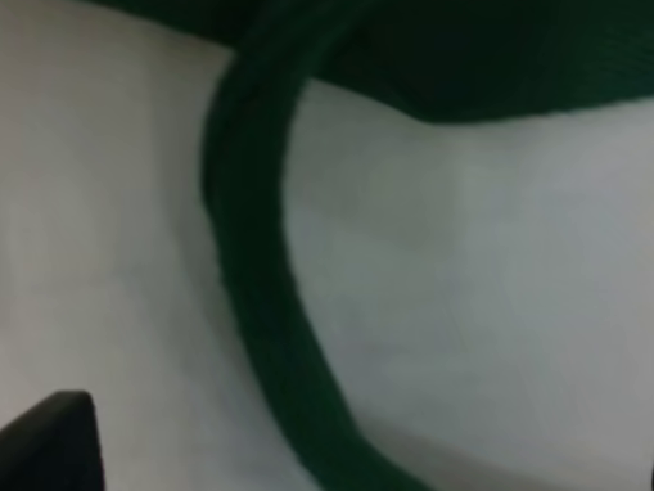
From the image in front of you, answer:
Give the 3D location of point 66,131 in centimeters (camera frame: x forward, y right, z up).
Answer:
(17.5, -5.7, 2.5)

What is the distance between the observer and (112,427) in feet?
0.633

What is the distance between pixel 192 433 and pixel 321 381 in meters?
0.035

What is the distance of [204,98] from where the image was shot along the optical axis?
17.5cm

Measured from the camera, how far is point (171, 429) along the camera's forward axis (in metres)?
0.195

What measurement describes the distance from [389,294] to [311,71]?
0.183 ft

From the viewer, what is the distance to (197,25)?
6.63 inches

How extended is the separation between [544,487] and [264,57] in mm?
129

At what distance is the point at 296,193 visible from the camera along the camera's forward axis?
18.1 centimetres

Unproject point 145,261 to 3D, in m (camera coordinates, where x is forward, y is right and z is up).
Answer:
(0.183, -0.042, -0.004)

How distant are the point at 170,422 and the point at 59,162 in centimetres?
6.8

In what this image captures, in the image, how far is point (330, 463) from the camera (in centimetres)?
19.4

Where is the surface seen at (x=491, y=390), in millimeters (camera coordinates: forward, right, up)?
(195, 41, -36)

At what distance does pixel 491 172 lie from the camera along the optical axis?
0.591 feet

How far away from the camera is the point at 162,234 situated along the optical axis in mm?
182

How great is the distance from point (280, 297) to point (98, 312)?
0.139 feet

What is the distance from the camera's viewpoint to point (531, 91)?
0.173 metres

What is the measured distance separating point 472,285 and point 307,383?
0.152ft
